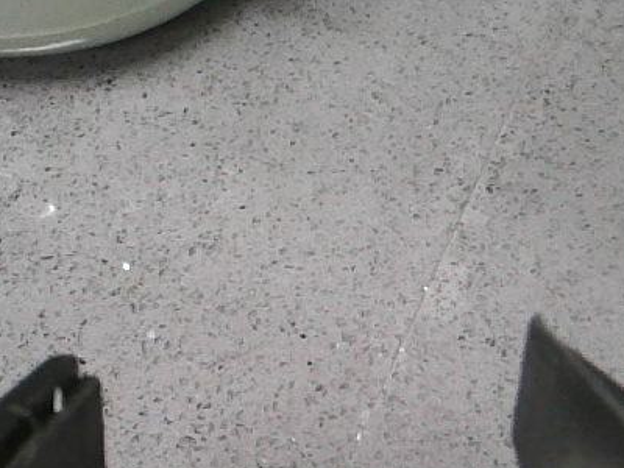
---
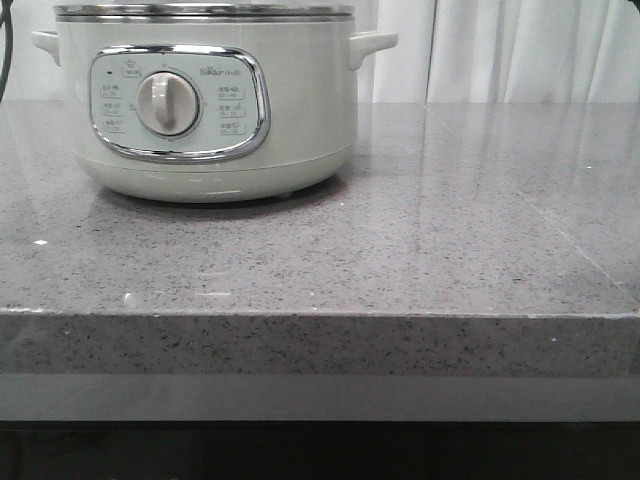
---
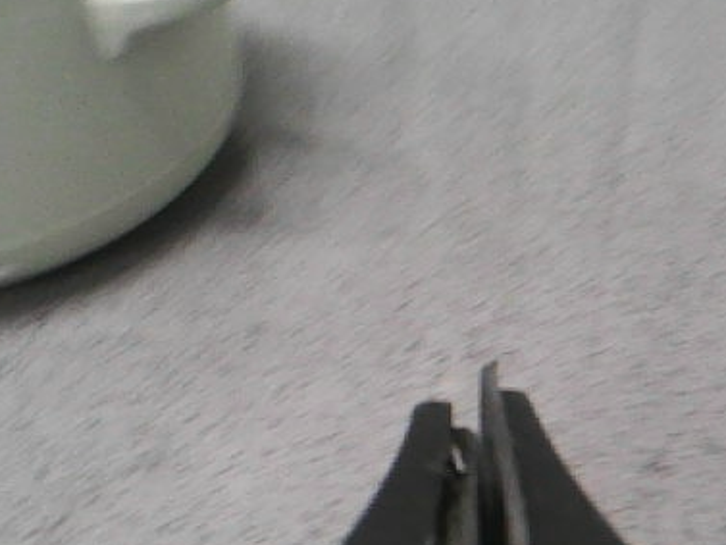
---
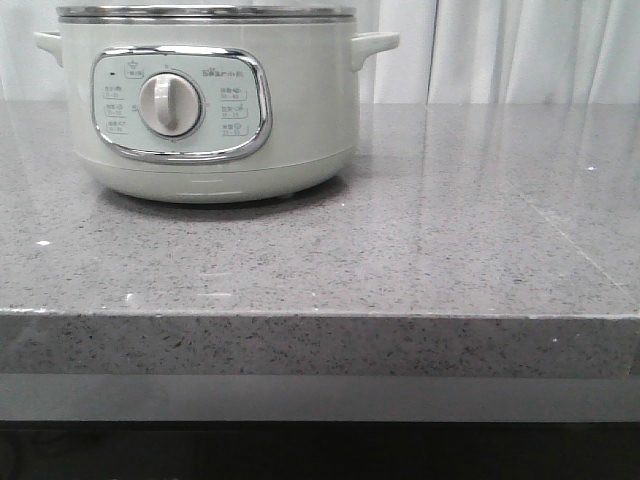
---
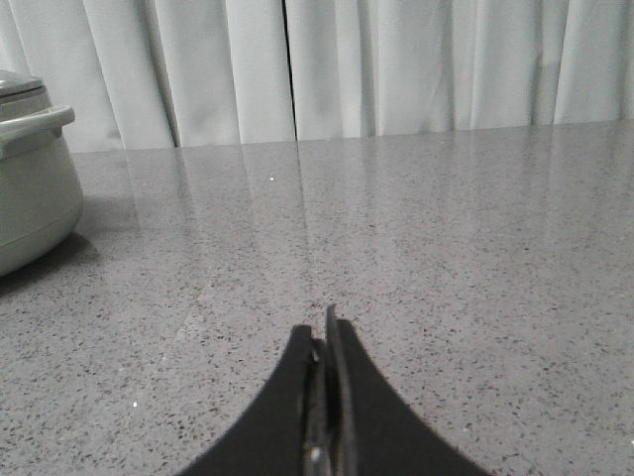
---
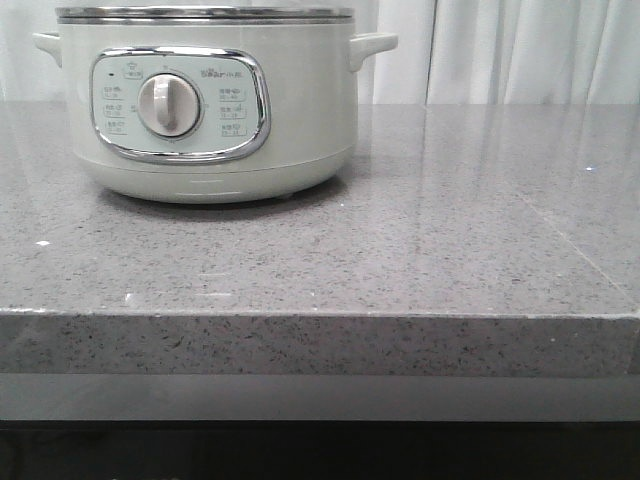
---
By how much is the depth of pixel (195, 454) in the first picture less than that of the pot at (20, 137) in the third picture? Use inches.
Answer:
3.5 inches
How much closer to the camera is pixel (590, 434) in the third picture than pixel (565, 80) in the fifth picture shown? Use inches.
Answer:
14.4 inches
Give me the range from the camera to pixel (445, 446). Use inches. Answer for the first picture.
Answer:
~10.8 inches
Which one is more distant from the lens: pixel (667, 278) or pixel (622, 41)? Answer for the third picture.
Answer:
pixel (622, 41)
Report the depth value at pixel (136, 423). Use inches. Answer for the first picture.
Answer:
~10.7 inches
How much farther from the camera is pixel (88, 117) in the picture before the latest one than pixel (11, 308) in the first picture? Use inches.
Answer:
19.5 inches
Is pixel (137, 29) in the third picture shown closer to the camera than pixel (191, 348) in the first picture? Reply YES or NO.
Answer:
NO
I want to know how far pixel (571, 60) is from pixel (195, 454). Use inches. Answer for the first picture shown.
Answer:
~9.4 inches
